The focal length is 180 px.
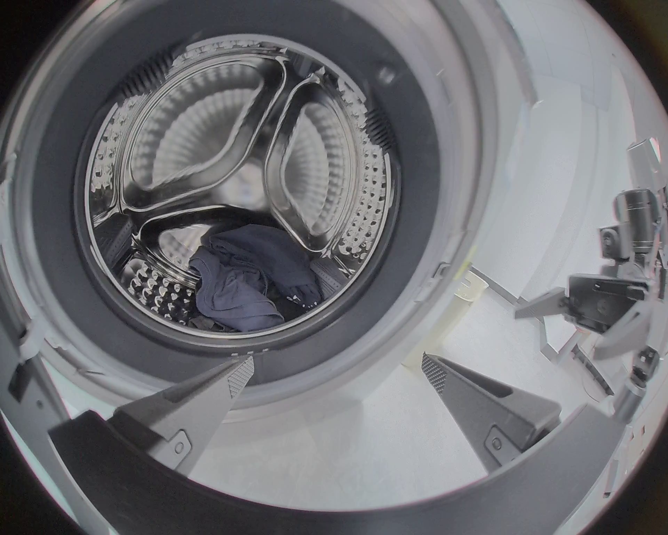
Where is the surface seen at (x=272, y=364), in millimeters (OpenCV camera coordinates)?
(-72, 115, 192)

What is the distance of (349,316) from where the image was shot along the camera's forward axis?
0.223 metres

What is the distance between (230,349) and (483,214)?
1.088ft

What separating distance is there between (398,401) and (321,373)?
45.8cm

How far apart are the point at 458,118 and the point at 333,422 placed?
0.600m

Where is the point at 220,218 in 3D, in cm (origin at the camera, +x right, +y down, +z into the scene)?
(-22.0, -9.5, 30.8)

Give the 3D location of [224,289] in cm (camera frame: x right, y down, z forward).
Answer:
(-15.8, 3.3, 23.6)

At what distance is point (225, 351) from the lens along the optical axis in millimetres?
182

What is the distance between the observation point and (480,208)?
6.06 inches

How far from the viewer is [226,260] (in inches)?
10.19

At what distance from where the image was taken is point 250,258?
0.916 ft

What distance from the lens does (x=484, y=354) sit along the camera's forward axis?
28.34 inches

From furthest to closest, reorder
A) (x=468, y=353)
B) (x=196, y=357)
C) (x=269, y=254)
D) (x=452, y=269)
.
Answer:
(x=468, y=353) → (x=269, y=254) → (x=452, y=269) → (x=196, y=357)

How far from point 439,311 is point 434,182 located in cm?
21.2

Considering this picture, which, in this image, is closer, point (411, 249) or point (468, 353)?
point (411, 249)

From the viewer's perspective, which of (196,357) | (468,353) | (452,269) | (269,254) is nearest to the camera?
(196,357)

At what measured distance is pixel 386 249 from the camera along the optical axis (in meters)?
0.195

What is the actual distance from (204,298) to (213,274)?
0.036 meters

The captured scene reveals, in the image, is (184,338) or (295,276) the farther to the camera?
(295,276)

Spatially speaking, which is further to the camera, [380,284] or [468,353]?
[468,353]

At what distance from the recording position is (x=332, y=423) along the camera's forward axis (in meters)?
0.383

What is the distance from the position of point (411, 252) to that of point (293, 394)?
220 mm

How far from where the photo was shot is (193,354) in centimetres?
15.4
